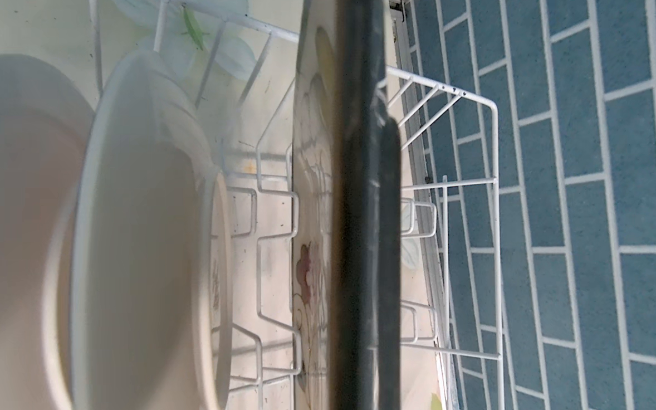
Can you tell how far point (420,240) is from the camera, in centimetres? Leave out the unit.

41.5

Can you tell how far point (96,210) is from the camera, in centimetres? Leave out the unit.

10.2

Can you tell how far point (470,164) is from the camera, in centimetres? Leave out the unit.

43.8

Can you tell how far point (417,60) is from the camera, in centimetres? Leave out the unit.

49.3

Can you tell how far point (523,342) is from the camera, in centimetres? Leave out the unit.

39.6

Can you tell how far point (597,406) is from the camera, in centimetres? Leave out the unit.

33.2

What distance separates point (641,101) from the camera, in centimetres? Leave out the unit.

29.1

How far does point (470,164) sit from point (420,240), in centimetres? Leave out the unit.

10.8

